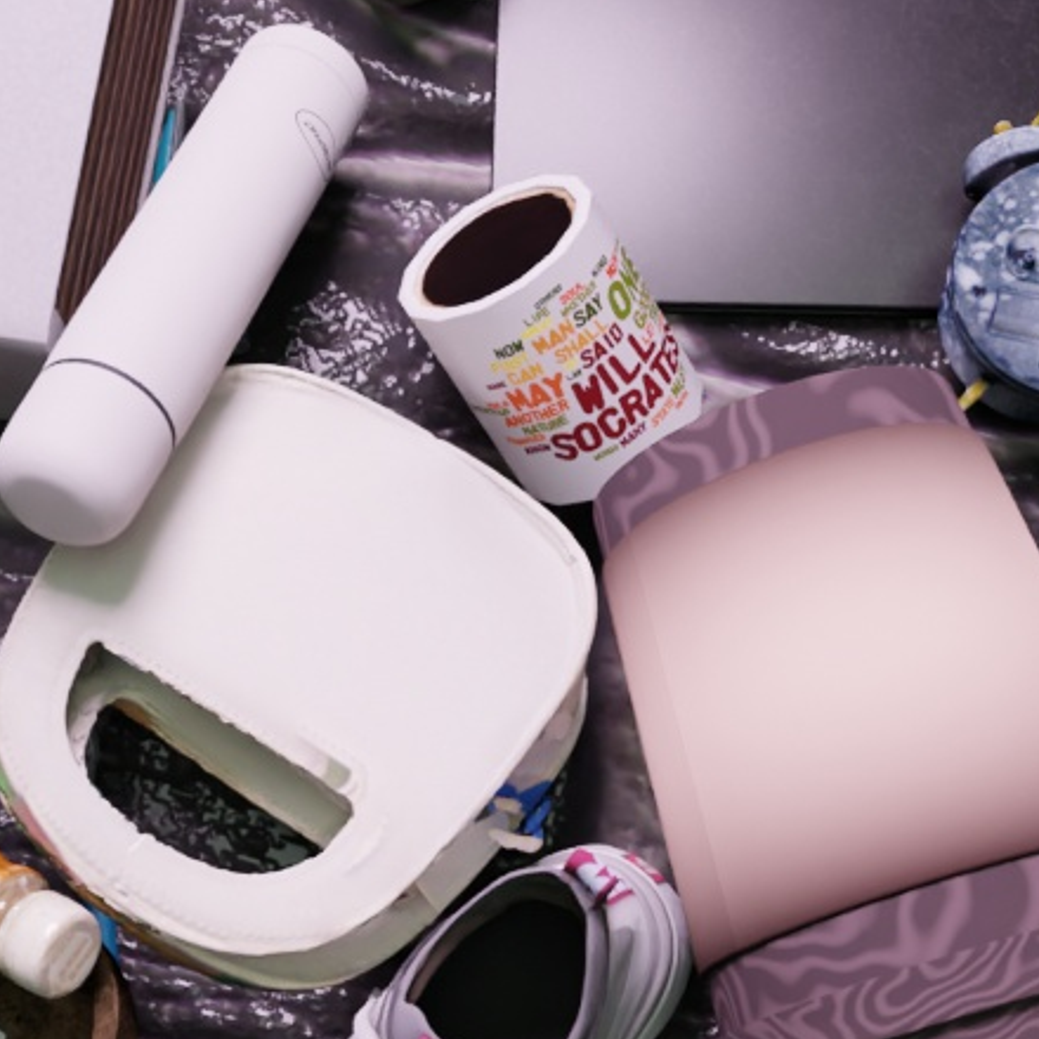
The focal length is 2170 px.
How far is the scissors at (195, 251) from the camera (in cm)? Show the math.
Edges: (242, 81), (204, 385)
Physical span across the view ≈ 11.8 cm
Span in the image = √((242 - 204)² + (385 - 81)²) = 306 px
Depth = focal length × physical span / span in the image = 2170 × 11.8 / 306 = 83.7 cm
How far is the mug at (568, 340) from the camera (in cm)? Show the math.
Edges: (464, 207), (633, 459)
Physical span across the view ≈ 10.9 cm
Span in the image = √((633 - 464)² + (459 - 207)²) = 303 px
Depth = focal length × physical span / span in the image = 2170 × 10.9 / 303 = 78.1 cm
